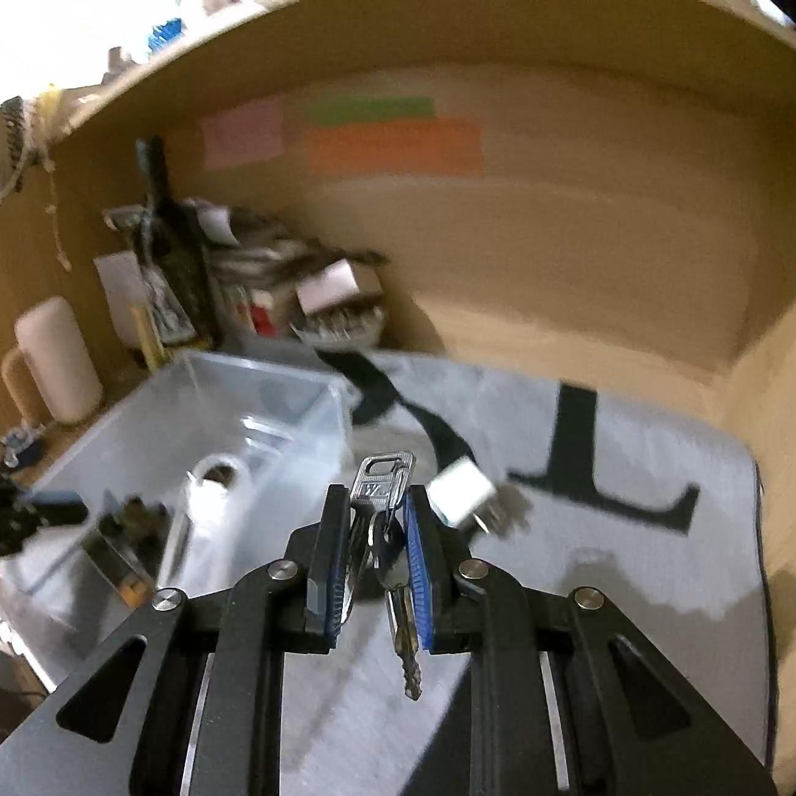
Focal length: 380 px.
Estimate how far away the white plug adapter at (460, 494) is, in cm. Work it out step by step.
True span ≈ 3.5 cm
Edge pixels: (440, 472), (476, 512)
Span in the image = sqrt((476 - 440)^2 + (512 - 472)^2) = 54 px
Depth = focal length * true span / span in the image = 380 * 3.5 / 54 = 24.6 cm
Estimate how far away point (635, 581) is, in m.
0.19
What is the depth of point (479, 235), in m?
0.36
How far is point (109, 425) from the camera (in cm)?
23.8
